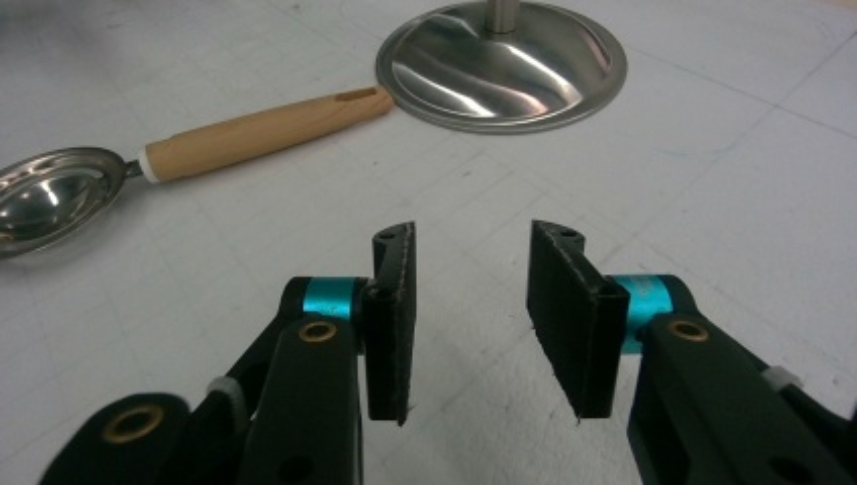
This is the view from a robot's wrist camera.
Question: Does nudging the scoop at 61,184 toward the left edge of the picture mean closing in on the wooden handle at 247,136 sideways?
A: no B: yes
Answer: A

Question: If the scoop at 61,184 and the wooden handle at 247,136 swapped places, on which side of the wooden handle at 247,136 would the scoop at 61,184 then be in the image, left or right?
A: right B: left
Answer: A

